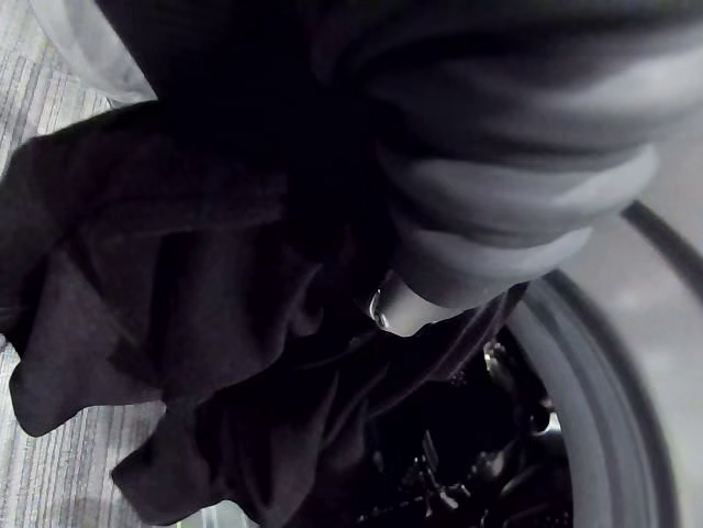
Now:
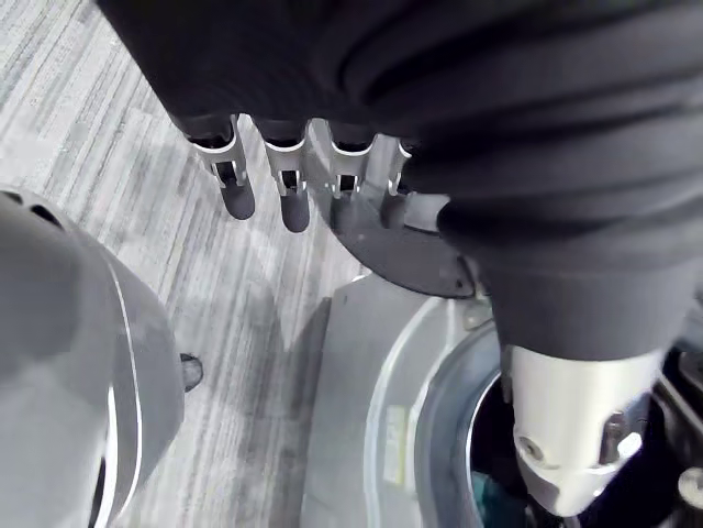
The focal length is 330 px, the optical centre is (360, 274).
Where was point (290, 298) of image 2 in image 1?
hidden
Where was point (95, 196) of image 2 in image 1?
out of view
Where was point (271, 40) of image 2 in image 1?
on the gripper
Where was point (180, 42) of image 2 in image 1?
on the gripper
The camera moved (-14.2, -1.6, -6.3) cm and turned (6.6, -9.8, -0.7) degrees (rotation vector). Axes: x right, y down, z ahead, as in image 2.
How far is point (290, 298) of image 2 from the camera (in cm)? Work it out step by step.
In image 1: hidden, so can't triangulate
Depth by eye ~ 65.8 cm
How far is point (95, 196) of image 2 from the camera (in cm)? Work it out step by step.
In image 1: out of view, so can't triangulate
Depth by eye ~ 52.9 cm
